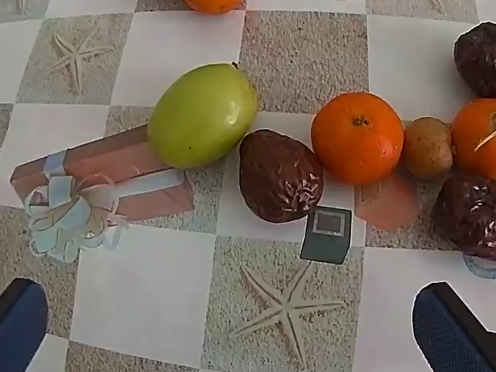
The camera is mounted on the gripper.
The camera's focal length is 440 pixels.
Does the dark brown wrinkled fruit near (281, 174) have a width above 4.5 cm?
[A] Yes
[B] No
[B]
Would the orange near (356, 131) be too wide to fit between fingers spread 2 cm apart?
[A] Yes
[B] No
[A]
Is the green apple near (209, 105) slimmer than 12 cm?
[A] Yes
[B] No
[A]
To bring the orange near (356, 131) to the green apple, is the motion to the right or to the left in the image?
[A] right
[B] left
[B]
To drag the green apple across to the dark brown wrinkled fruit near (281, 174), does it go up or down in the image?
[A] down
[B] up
[A]
